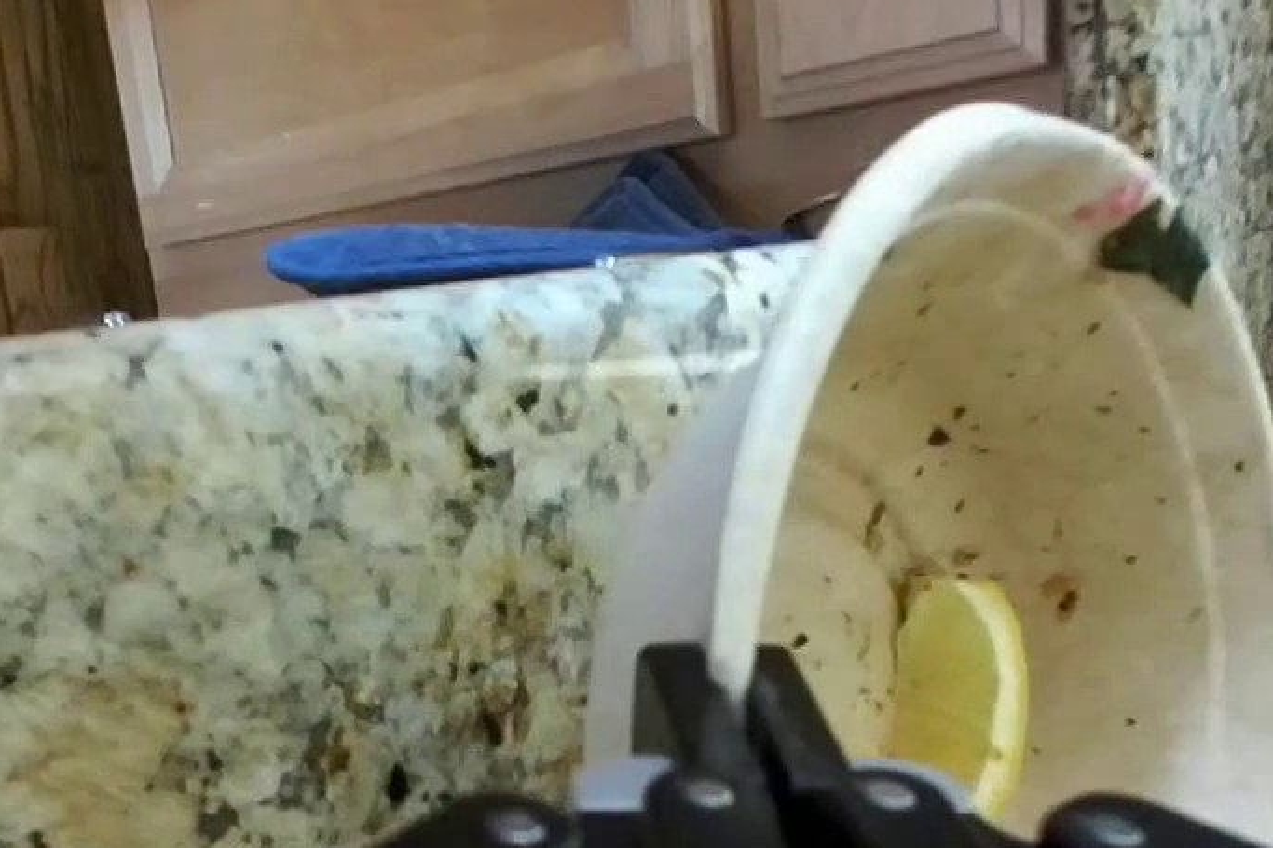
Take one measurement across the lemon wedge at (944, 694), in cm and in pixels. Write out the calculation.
Actual size ≈ 2.4 cm
Opposite edges: (893, 689), (1027, 703)
Size in the image = √((1027 - 893)² + (703 - 689)²) = 135 px
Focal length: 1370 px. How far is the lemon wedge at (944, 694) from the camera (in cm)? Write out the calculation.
Depth = focal length · actual size / size in the image = 1370 · 2.4 / 135 = 24.4 cm
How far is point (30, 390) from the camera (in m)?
0.229
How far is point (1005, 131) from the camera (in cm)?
19.6
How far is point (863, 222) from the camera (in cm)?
17.6
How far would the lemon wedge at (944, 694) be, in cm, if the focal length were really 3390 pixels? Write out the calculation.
Depth = focal length · actual size / size in the image = 3390 · 2.4 / 135 = 60.3 cm
